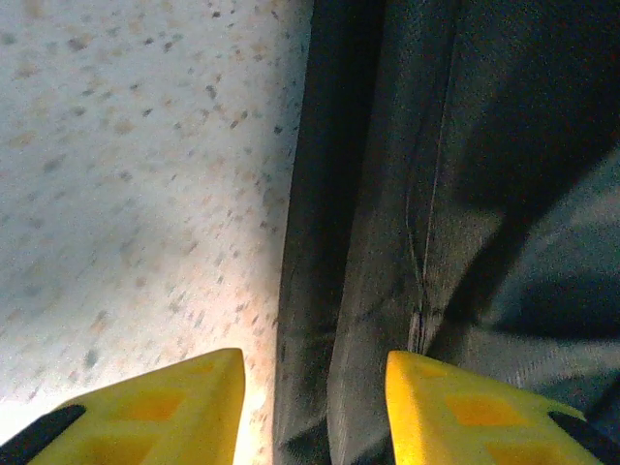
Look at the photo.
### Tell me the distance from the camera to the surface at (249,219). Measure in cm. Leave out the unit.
13.0

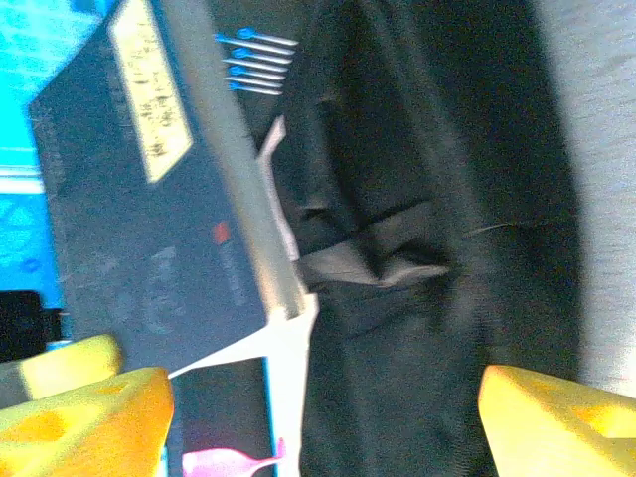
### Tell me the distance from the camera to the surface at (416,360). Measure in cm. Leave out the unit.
24.6

